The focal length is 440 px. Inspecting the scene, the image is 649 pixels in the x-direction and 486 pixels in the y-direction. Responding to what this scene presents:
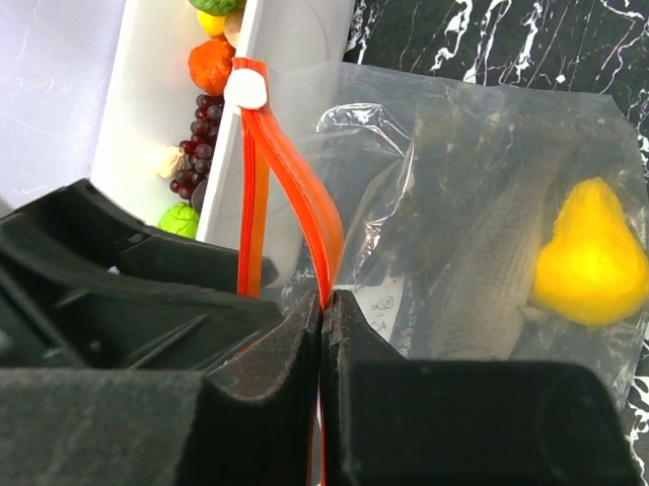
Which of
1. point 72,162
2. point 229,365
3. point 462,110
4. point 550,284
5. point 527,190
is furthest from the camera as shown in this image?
point 72,162

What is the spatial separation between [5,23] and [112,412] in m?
0.678

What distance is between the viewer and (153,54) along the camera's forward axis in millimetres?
613

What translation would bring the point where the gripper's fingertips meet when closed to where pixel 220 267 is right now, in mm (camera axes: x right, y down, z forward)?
(-59, -4, 105)

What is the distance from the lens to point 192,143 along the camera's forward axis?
2.055 ft

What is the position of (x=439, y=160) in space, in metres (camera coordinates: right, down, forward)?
(0.105, -0.075, 0.397)

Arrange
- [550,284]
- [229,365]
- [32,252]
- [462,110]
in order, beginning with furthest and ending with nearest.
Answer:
[462,110] → [550,284] → [32,252] → [229,365]

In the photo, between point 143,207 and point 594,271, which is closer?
point 594,271

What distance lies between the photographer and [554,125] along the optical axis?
1.080 ft

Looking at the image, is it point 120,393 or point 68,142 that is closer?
point 120,393

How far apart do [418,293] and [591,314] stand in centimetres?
16.1

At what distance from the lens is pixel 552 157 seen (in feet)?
1.079

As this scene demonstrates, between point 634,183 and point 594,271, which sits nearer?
point 594,271

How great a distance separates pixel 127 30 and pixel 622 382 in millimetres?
668

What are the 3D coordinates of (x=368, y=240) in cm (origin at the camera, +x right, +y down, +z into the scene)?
(4.3, -0.2, 42.3)

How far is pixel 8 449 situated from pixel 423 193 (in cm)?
39.4

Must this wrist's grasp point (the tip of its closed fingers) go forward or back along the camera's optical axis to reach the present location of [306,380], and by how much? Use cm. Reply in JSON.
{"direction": "back", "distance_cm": 5.1}

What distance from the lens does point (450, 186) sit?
387 millimetres

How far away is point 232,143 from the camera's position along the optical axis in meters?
0.390

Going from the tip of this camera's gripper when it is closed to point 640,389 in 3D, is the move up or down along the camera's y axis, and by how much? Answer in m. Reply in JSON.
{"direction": "down", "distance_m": 0.076}

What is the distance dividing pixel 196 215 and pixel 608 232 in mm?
509

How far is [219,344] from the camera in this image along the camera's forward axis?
20.0cm

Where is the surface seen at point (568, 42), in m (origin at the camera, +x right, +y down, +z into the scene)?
(0.189, -0.156, 0.330)

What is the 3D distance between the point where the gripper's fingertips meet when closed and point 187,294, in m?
0.077

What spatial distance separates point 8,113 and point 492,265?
593 millimetres

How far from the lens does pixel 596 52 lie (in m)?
0.314

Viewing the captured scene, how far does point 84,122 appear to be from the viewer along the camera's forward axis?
617 millimetres
